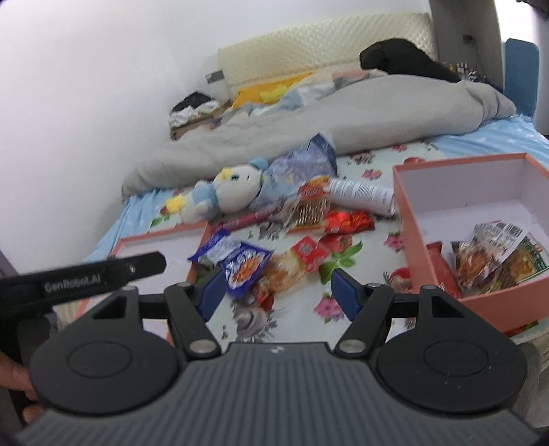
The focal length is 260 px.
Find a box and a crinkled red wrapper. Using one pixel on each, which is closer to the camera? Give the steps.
Box: pixel (441, 199), depth ≈ 45.0 cm
Crinkled red wrapper: pixel (340, 222), depth ≈ 51.8 cm
Depths: 45.0 < 51.8
Answer: box
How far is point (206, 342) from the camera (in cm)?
5.7
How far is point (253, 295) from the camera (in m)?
0.416
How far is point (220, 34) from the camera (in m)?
1.823
